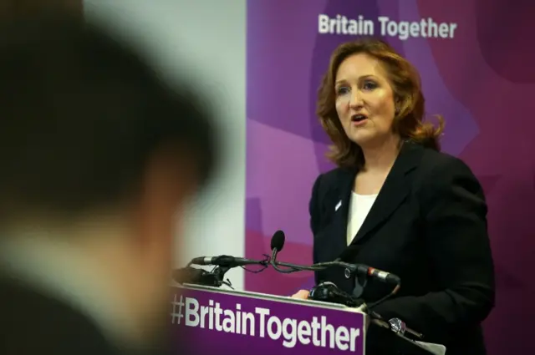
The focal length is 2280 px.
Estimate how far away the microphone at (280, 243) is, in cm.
447.8
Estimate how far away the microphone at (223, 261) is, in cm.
446.6
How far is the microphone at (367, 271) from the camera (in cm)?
445.5
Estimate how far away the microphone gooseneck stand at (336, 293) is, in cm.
442.6
